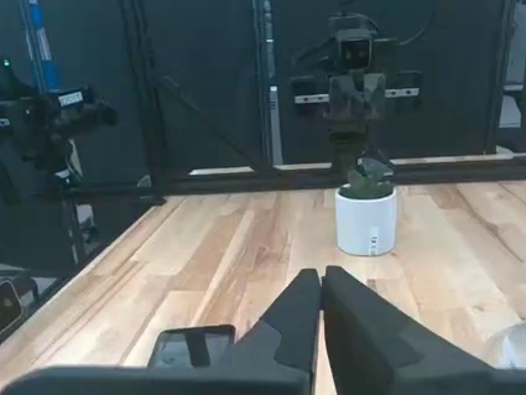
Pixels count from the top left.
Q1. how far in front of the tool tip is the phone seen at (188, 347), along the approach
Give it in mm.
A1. 190

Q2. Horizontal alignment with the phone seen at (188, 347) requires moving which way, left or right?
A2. left

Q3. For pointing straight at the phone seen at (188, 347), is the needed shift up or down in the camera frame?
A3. down

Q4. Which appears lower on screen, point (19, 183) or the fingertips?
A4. the fingertips

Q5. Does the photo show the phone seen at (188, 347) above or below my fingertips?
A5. below

